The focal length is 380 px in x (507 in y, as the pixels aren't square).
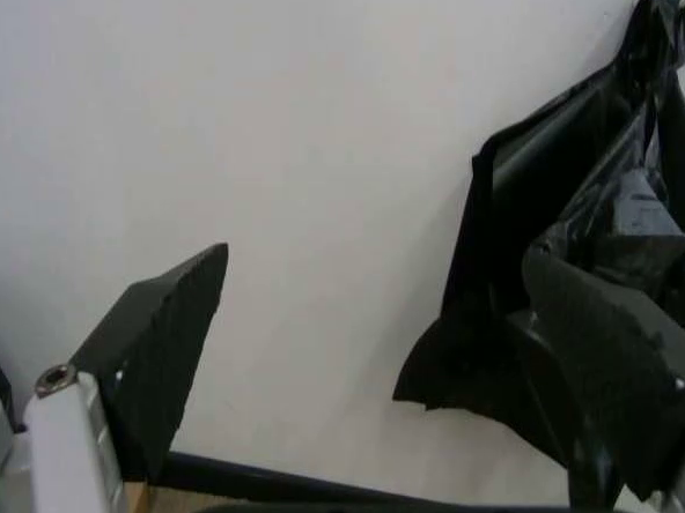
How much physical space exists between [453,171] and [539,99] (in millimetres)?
111

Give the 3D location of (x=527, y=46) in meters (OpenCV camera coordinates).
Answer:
(0.201, -0.171, 0.405)

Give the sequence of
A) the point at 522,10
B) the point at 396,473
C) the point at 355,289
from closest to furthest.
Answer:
1. the point at 522,10
2. the point at 355,289
3. the point at 396,473

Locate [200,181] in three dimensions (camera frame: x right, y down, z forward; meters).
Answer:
(-0.166, -0.066, 0.439)

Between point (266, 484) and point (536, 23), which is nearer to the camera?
point (536, 23)

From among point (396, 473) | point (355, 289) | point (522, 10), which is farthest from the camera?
point (396, 473)

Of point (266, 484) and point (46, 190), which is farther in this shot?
point (266, 484)

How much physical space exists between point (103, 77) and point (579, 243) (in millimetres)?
525

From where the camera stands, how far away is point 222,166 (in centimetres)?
43.5

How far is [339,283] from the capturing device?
0.48 metres

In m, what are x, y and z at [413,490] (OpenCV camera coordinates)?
(0.111, 0.272, 0.577)

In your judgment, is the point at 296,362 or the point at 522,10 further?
the point at 296,362

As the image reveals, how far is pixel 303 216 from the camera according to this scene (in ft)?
1.49

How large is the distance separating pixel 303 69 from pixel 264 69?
43 mm

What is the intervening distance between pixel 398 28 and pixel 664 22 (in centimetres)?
26.0

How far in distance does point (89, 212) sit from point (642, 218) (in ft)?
1.97

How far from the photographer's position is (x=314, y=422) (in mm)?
538

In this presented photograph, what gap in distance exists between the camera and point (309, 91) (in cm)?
41.4

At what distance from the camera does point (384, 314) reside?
0.49m

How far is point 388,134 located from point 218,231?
22.2 cm

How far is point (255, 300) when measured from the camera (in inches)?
19.04

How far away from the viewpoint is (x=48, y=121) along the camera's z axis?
417 millimetres

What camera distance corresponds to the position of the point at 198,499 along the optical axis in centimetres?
55.7
